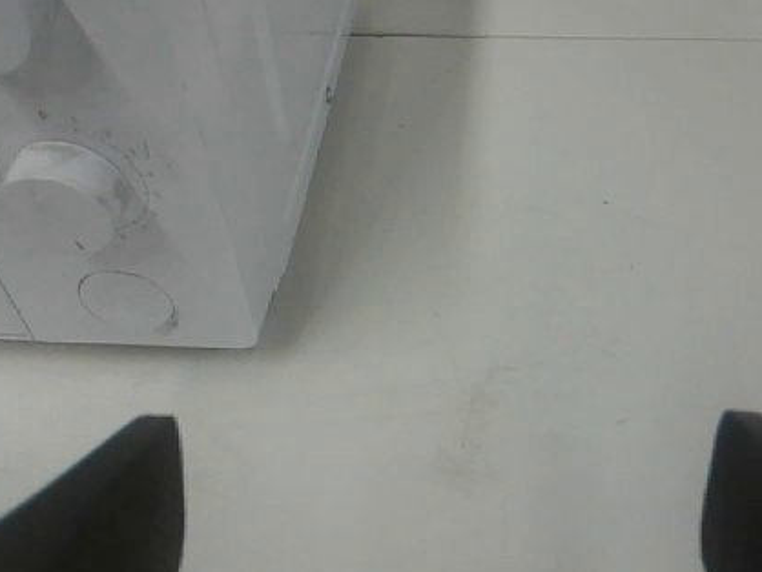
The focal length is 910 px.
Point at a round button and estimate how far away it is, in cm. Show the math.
Position in the image: (132, 303)
Opposite edges: (80, 299), (173, 304)
Apparent span = √((173 − 80)² + (304 − 299)²) = 93 px
Physical span ≈ 3.6 cm
Depth = focal length × physical span ÷ apparent span = 910 × 3.6 ÷ 93 = 35.2 cm
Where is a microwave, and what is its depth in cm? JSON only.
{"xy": [106, 22], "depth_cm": 25.6}
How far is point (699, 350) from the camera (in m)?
0.38
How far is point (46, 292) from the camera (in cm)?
34.9
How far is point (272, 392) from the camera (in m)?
0.37
